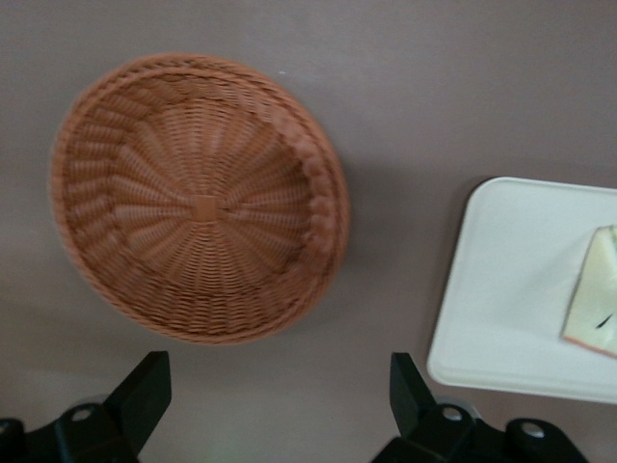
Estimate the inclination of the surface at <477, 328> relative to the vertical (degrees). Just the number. 90
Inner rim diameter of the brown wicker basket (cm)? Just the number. 27.2
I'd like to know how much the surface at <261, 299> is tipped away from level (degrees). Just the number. 57
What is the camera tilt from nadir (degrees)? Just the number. 19
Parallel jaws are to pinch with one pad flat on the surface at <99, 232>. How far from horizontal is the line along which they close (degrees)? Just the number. 33
